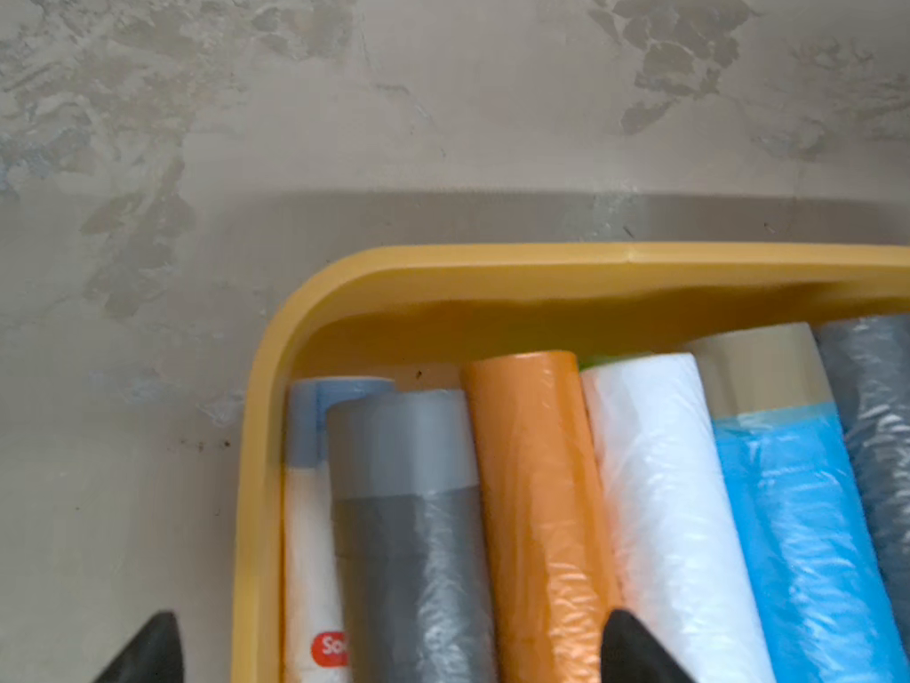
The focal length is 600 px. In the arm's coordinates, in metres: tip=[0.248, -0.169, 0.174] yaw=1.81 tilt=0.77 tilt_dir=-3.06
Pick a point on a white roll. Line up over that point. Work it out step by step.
White roll: at (308, 566)
Going straight down, the gripper lands at: (350, 564)
Error right in the image ≈ -0.012 m
Error up in the image ≈ -0.003 m
Image right, in the arm's axes = (cos(yaw), sin(yaw)) = (cos(1.81), sin(1.81)) = (-0.237, 0.972)
Image up, in the arm's axes = (-sin(yaw), cos(yaw)) = (-0.972, -0.237)
Move = error right × image right + error up × image up = -0.012 × (-0.237, 0.972) + (-0.003) × (-0.972, -0.237) = (0.006, -0.011) m
Target = tip + move = (0.248, -0.169) + (0.006, -0.011) = (0.254, -0.180) m
Length of the move = √(0.006² + (-0.011)²) = 0.013 m
Lined up already (within 0.02 m)? 0.013 < 0.02, so yes
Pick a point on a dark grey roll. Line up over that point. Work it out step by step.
Dark grey roll: at (419, 611)
Going straight down, the gripper lands at: (350, 564)
Error right in the image ≈ 0.019 m
Error up in the image ≈ -0.011 m
Image right, in the arm's axes = (cos(yaw), sin(yaw)) = (cos(1.81), sin(1.81)) = (-0.237, 0.972)
Image up, in the arm's axes = (-sin(yaw), cos(yaw)) = (-0.972, -0.237)
Move = error right × image right + error up × image up = 0.019 × (-0.237, 0.972) + (-0.011) × (-0.972, -0.237) = (0.006, 0.021) m
Target = tip + move = (0.248, -0.169) + (0.006, 0.021) = (0.254, -0.148) m
Length of the move = √(0.006² + 0.021²) = 0.022 m
Lined up already (within 0.02 m)? 0.022 ≥ 0.02, so no
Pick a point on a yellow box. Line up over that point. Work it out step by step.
Yellow box: at (631, 260)
Going straight down, the gripper lands at: (350, 564)
Error right in the image ≈ 0.098 m
Error up in the image ≈ 0.093 m
Image right, in the arm's axes = (cos(yaw), sin(yaw)) = (cos(1.81), sin(1.81)) = (-0.237, 0.972)
Image up, in the arm's axes = (-sin(yaw), cos(yaw)) = (-0.972, -0.237)
Move = error right × image right + error up × image up = 0.098 × (-0.237, 0.972) + 0.093 × (-0.972, -0.237) = (-0.114, 0.073) m
Target = tip + move = (0.248, -0.169) + (-0.114, 0.073) = (0.134, -0.096) m
Length of the move = √((-0.114)² + 0.073²) = 0.135 m
Lined up already (within 0.02 m)? 0.135 ≥ 0.02, so no
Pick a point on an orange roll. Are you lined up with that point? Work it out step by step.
Orange roll: at (539, 566)
Going straight down, the gripper lands at: (350, 564)
Error right in the image ≈ 0.057 m
Error up in the image ≈ 0.000 m
Image right, in the arm's axes = (cos(yaw), sin(yaw)) = (cos(1.81), sin(1.81)) = (-0.237, 0.972)
Image up, in the arm's axes = (-sin(yaw), cos(yaw)) = (-0.972, -0.237)
Move = error right × image right + error up × image up = 0.057 × (-0.237, 0.972) + 0.000 × (-0.972, -0.237) = (-0.014, 0.055) m
Target = tip + move = (0.248, -0.169) + (-0.014, 0.055) = (0.234, -0.114) m
Length of the move = √((-0.014)² + 0.055²) = 0.057 m
Lined up (within 0.02 m)? 0.057 ≥ 0.02, so no
